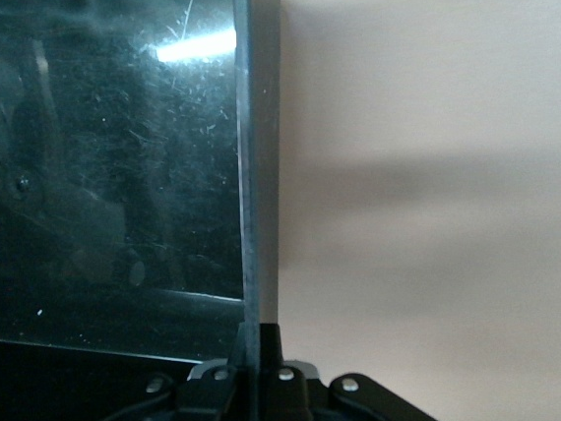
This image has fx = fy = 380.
The depth of the point at (411, 105) is 22.7 cm.
The box at (258, 167) has a depth from the camera of 11.4 cm.
The distance between the lens and the point at (515, 410) is 27.7 cm.
The point at (100, 163) appears at a camera distance of 21.7 cm.
Measured from the camera, the point at (280, 172) is 24.2 cm away.
In this image, the depth of the point at (552, 23) is roughly 21.1 cm.
Measured point to point, the point at (100, 163) and the box at (258, 167) are 14.1 cm apart.
Looking at the point at (83, 6) and the point at (283, 305), the one further back is the point at (283, 305).
